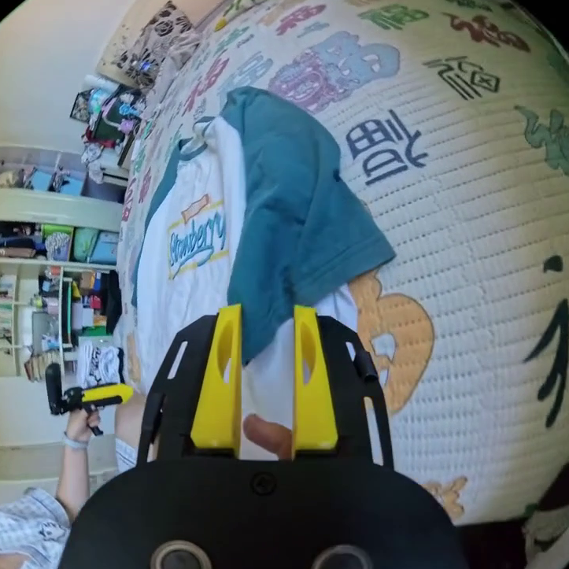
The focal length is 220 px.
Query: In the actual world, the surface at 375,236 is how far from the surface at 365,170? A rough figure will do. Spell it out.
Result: Seven centimetres.
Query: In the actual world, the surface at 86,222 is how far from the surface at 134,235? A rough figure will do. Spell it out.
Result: Two hundred fifty-six centimetres.
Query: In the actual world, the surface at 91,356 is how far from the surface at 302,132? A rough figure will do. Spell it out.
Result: One hundred fourteen centimetres.
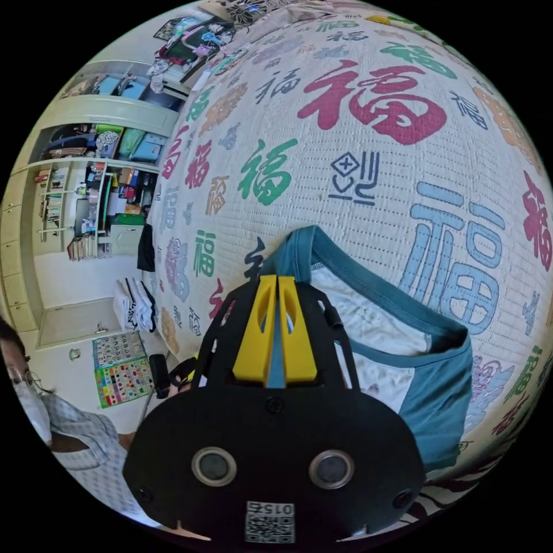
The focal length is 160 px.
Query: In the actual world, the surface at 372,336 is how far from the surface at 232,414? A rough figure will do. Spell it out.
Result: Nineteen centimetres.
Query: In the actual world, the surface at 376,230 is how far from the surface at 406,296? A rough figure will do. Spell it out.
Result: Nine centimetres.
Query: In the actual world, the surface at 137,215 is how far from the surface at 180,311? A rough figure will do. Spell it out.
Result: Two hundred sixty-nine centimetres.
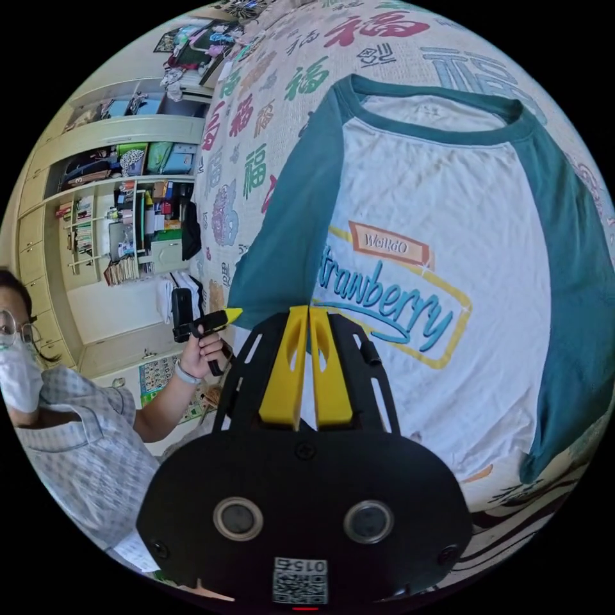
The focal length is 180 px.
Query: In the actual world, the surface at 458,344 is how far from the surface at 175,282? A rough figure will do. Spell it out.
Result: One hundred four centimetres.
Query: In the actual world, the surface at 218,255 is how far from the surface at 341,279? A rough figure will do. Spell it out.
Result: Fifty centimetres.
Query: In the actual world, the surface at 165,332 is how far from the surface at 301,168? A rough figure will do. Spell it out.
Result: Three hundred forty-eight centimetres.
